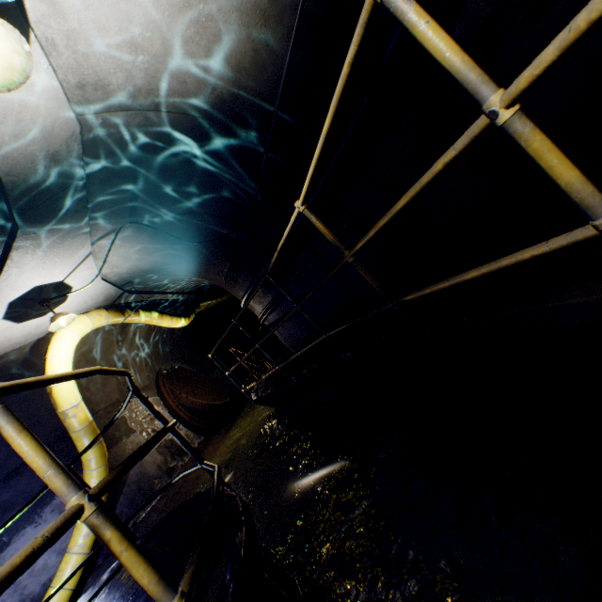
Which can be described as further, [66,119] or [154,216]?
[154,216]

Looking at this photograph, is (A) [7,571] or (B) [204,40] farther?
(B) [204,40]

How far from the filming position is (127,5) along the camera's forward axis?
8.37 ft

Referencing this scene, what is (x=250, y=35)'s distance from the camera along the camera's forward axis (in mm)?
2760

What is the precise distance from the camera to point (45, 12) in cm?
242

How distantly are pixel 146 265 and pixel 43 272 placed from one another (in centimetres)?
194

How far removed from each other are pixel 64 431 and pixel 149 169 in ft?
20.1

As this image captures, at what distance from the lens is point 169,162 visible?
4.19 meters

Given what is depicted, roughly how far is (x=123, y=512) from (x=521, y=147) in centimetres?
879

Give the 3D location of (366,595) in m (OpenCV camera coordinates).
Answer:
(0.43, 1.95, 1.99)

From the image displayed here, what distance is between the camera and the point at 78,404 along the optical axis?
5742 mm

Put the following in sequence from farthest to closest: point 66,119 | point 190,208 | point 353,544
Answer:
point 190,208 → point 66,119 → point 353,544

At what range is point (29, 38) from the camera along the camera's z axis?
241cm

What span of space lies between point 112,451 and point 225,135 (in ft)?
24.4

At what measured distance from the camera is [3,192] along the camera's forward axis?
3279 mm

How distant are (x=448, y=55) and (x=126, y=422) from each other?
31.1 feet

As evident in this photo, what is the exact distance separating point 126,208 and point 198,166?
142 centimetres

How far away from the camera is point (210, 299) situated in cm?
1338

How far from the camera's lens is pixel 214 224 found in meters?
5.21

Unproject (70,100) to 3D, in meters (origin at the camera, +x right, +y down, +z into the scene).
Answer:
(-2.36, -2.06, 3.08)

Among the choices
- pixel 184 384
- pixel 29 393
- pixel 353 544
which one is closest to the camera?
pixel 353 544

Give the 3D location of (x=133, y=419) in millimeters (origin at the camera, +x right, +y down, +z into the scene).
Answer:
(-4550, 3224, 8156)

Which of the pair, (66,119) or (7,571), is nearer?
(7,571)
